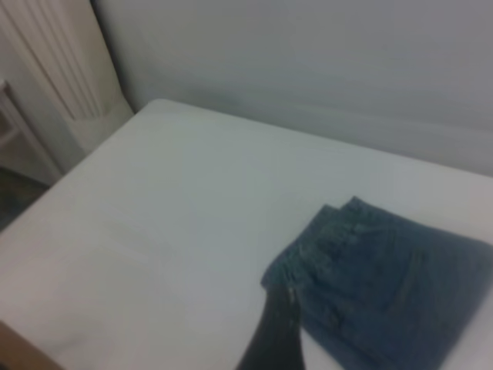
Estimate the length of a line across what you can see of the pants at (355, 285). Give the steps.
Actual span ≈ 27.4 cm
Opposite edges: (276, 257), (466, 324)
Apparent span = √((466 − 276)² + (324 − 257)²) = 201 px
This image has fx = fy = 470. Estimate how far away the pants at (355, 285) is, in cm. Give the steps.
Distance = focal length × actual span / apparent span = 470 × 27.4 / 201 = 64.1 cm
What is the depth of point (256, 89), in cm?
104.3
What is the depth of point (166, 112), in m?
1.160
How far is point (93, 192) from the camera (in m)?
1.001
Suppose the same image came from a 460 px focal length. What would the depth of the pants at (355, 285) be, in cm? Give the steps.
Distance = focal length × actual span / apparent span = 460 × 27.4 / 201 = 62.7 cm
